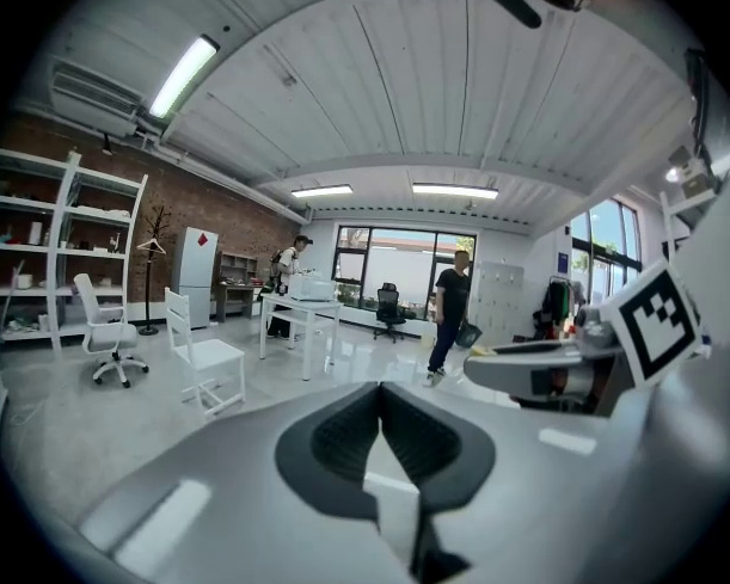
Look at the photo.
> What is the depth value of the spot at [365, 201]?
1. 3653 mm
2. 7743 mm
1
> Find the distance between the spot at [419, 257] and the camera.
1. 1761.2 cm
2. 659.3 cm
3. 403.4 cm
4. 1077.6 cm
3
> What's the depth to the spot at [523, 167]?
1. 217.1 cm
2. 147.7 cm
2
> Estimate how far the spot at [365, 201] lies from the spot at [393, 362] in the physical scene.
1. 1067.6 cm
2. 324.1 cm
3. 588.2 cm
2
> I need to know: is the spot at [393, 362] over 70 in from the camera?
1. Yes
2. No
1
